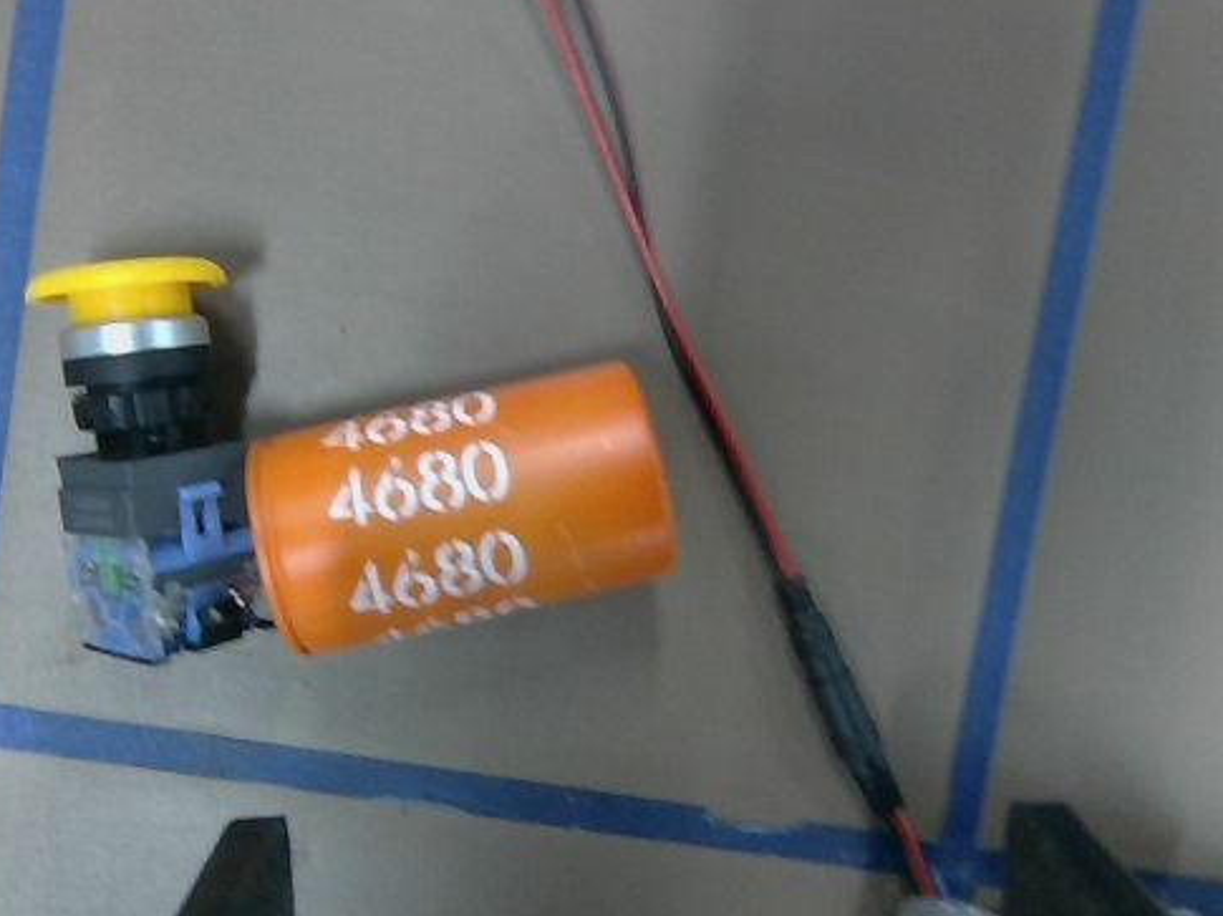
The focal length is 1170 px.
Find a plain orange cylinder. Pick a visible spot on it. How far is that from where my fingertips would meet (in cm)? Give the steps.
Where the fingertips would meet: at (637, 838), depth ≈ 16.0 cm
Plain orange cylinder: at (465, 508), depth ≈ 22.5 cm
Ahead = object depth - fingertip depth = 22.5 - 16.0 = 6.5 cm
Right of the fingertips ≈ -2.8 cm
Down from the fingertips ≈ -4.0 cm
Straight-line distance = sqrt(ahead^2 + right^2 + down^2) = sqrt(6.5^2 + (-2.8)^2 + (-4.0)^2) = 8.1 cm
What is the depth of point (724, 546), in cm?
27.7
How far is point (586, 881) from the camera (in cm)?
28.0
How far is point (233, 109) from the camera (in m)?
0.26
